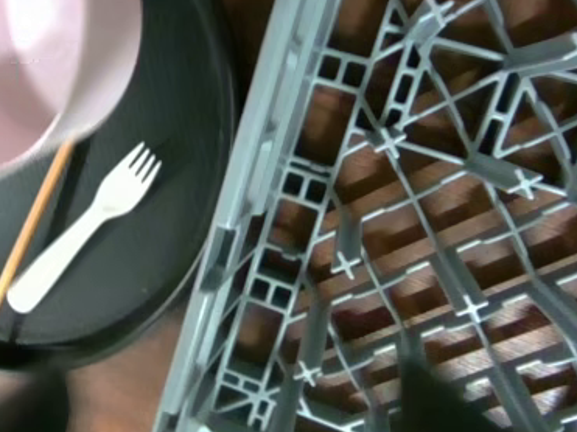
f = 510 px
The spot at pixel [416, 95] and the spot at pixel [188, 331]: which of them is farther from the lens? The spot at pixel [416, 95] is further.
quick q: the spot at pixel [98, 10] under 43 cm from the cam? Answer yes or no. yes
Estimate how far from the lens the spot at pixel [204, 106] is. It's 30.2 cm away.
